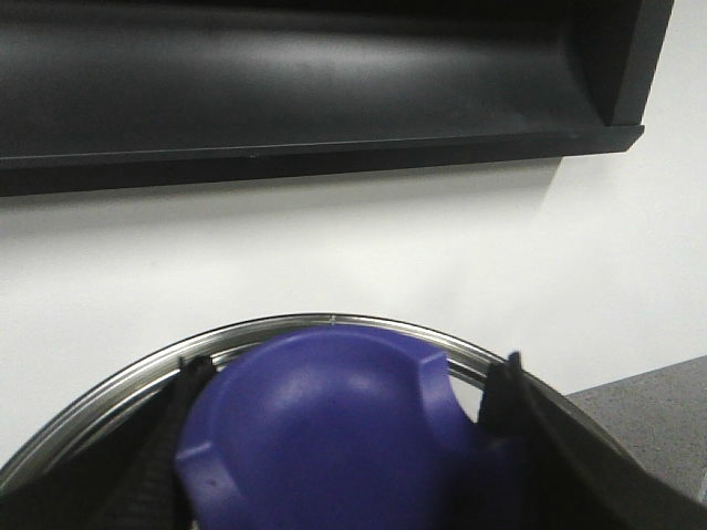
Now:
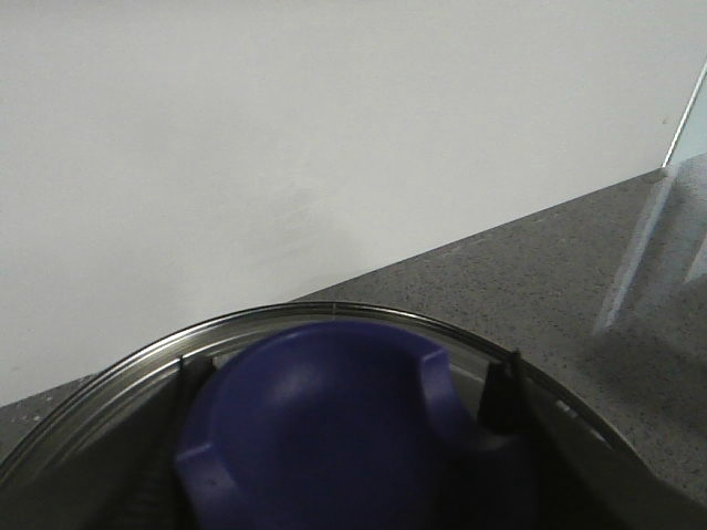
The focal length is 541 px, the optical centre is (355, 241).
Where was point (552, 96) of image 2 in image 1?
[643, 285]
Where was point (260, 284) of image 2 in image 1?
hidden
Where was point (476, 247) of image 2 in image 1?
[582, 404]
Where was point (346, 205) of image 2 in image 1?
hidden
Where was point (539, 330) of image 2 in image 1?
hidden
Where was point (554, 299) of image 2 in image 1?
[653, 455]
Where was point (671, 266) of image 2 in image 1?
out of view
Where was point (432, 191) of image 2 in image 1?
[544, 355]
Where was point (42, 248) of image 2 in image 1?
hidden
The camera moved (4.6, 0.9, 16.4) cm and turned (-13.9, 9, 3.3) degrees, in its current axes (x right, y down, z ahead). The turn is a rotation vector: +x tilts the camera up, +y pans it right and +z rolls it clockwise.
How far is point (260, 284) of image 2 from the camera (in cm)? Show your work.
Same point in image 1: hidden, so can't triangulate
Depth ≈ 41.8 cm
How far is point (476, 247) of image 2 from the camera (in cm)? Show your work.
Same point in image 1: (582, 404)
Lens distortion: small
With the camera's turn undone = (582, 404) rotated by (13.9, -9, -3.3) degrees = (485, 254)
Parallax in x = 485 - 476 = 9 px, too small to triangulate
Depth ≈ 51.2 cm
